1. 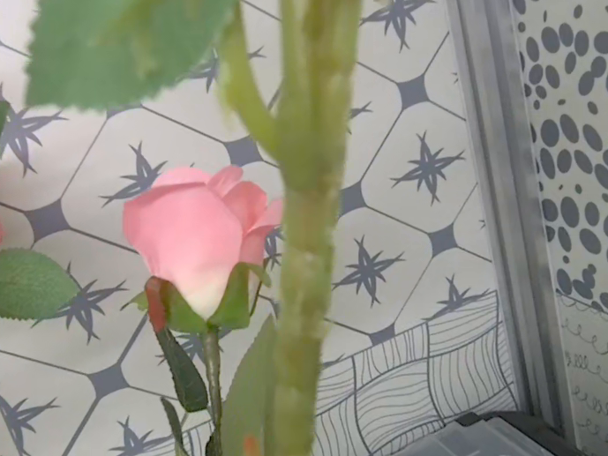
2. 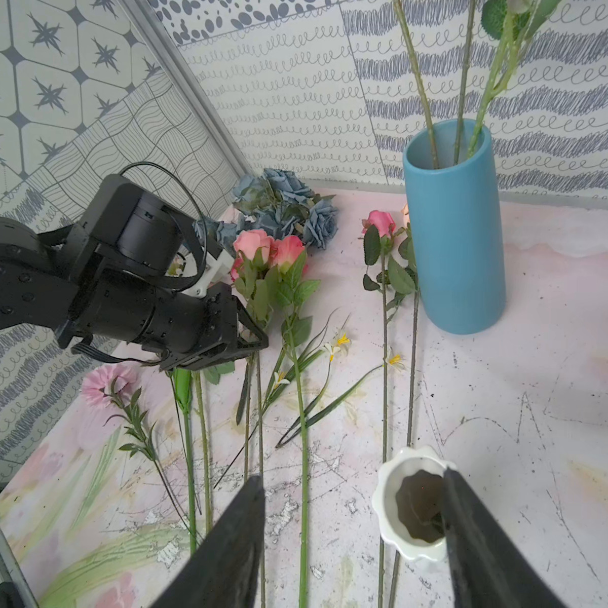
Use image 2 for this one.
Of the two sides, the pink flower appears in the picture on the left.
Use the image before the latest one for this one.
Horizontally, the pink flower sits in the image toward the left.
